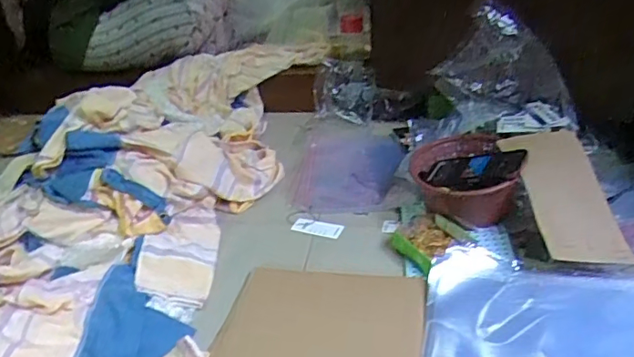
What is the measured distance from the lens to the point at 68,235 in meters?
0.838

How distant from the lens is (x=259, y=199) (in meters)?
0.985

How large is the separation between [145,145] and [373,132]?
0.553 meters

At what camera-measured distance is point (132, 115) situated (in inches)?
36.00

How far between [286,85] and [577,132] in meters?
0.660

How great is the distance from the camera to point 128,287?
2.527 feet

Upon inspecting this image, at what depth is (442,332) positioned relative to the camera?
2.189 ft

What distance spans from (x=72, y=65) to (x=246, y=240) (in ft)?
2.732

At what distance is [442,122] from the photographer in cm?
101.5

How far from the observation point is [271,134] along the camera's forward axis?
122.5 cm

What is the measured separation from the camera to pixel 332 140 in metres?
1.104

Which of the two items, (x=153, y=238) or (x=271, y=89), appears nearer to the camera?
(x=153, y=238)

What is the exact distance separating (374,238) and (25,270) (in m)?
0.556

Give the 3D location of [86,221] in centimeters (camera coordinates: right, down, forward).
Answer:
(-37.6, 7.0, 84.5)

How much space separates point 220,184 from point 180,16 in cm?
48.2

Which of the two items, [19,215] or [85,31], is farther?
[85,31]

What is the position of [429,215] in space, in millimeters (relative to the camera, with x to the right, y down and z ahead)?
(185, 61, 854)

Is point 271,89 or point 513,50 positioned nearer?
point 513,50

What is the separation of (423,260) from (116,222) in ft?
1.630

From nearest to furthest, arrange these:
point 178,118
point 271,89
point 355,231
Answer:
1. point 355,231
2. point 178,118
3. point 271,89

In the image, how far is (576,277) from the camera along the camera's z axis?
2.356ft

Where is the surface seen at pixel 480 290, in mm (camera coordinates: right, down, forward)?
(224, 154, 711)

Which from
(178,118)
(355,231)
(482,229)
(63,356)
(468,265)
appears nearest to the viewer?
(63,356)
